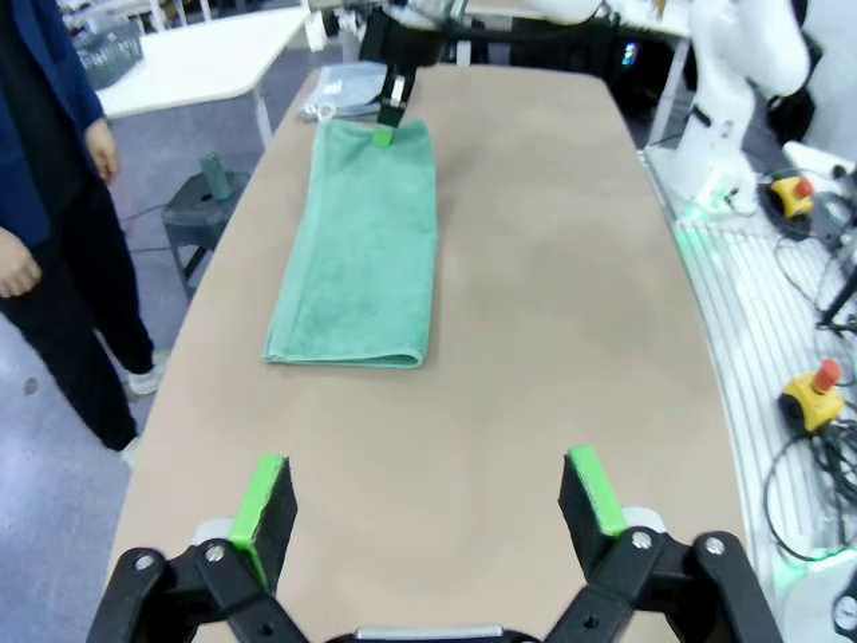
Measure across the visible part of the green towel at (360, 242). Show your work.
Physical size ≈ 17.6 cm
Edges: (295, 239), (435, 247)
Size in pixels = √((435 − 295)² + (247 − 239)²) = 140 px
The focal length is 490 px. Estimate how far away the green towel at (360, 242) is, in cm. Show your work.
Depth = focal length × physical size / size in pixels = 490 × 17.6 / 140 = 61.6 cm
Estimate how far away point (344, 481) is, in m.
0.41
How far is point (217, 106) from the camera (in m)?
2.59
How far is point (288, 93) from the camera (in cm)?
262.7
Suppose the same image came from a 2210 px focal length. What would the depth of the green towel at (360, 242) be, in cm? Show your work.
Depth = focal length × physical size / size in pixels = 2210 × 17.6 / 140 = 277.8 cm
